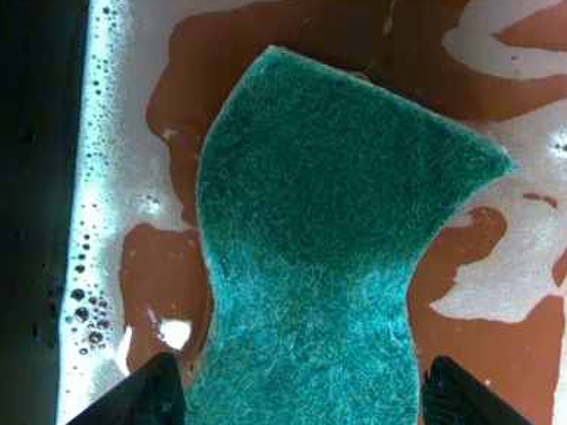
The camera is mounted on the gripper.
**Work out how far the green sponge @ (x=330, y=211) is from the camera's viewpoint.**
11.3 centimetres.

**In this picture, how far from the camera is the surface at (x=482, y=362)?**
14.5 centimetres.

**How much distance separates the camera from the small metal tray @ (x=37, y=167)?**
11.7 centimetres.

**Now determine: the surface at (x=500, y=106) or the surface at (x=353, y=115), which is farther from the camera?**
The surface at (x=500, y=106).

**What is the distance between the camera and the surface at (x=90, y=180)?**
13.5 centimetres.

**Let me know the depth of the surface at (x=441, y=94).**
13.2 centimetres.

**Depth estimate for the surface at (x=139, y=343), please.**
14.4 centimetres.

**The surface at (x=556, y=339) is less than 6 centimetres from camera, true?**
No.

